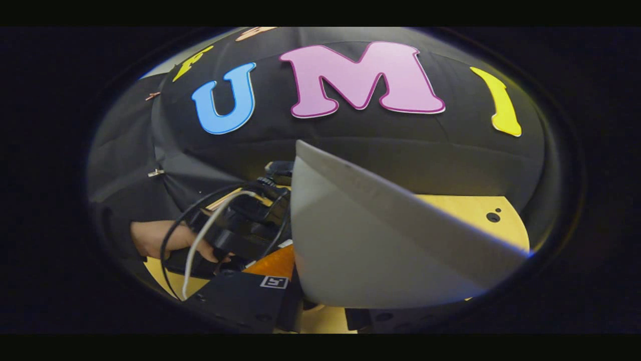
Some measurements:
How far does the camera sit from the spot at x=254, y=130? 43.5 cm.
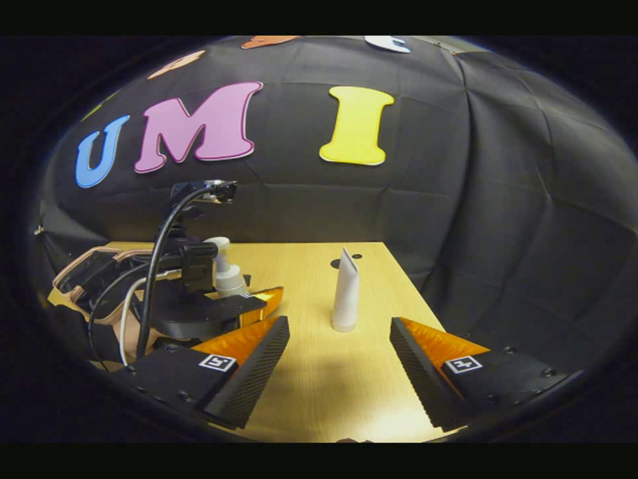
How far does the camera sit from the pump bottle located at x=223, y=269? 24.7 cm.
